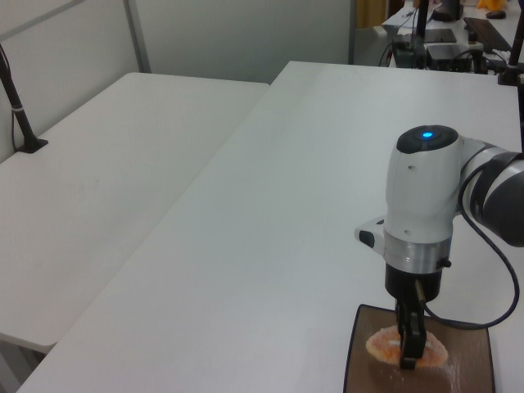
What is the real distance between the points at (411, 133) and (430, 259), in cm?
16.3
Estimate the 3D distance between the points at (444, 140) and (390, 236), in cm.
14.1
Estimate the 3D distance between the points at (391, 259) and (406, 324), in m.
0.110
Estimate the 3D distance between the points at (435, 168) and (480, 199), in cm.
7.5
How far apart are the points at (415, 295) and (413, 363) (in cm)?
12.2
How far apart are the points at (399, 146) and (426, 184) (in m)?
0.058
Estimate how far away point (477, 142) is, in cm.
63.5
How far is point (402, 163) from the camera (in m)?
0.599
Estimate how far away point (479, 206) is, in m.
0.606
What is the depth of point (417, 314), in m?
0.685
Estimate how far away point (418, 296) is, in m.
0.672
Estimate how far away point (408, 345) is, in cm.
68.0
